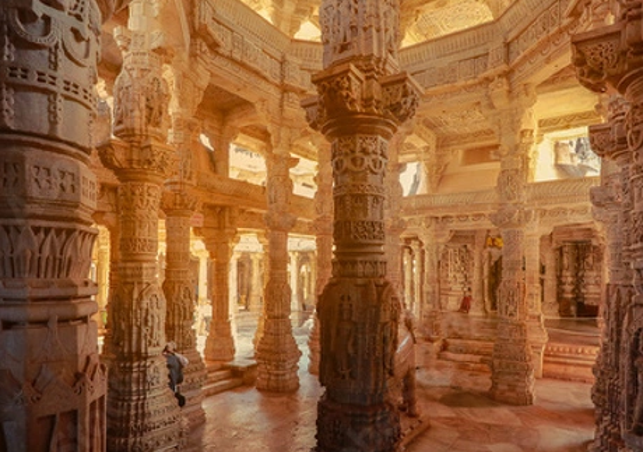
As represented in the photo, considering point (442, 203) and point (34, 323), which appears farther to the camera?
point (442, 203)

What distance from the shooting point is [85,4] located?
5.75 feet

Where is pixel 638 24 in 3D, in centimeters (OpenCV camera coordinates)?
(205, -131, 252)

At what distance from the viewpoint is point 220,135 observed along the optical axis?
13.1 meters

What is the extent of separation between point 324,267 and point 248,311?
1383 centimetres

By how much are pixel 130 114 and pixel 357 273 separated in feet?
11.2

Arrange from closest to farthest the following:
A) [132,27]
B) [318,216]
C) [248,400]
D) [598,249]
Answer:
[132,27], [248,400], [318,216], [598,249]

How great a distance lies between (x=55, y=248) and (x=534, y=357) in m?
11.8

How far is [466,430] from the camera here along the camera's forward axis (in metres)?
7.06

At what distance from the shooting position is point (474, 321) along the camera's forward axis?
16.8m

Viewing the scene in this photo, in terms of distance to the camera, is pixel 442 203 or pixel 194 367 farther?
pixel 442 203

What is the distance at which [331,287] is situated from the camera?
389 centimetres

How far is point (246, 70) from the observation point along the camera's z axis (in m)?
9.45

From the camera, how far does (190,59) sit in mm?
8013

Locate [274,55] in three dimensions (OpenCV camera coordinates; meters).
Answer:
(-1.15, -4.27, 10.18)

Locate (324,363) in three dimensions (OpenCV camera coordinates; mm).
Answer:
(41, 1298, 3894)

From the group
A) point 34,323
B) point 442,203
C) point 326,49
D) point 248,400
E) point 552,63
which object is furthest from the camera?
point 442,203

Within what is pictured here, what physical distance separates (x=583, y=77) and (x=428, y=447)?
5.79 meters

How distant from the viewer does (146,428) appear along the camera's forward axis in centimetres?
477

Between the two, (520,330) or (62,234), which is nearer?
(62,234)

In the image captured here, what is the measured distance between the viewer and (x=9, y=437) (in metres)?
1.52

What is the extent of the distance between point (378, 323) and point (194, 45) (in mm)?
6860

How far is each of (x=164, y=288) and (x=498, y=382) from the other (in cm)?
697
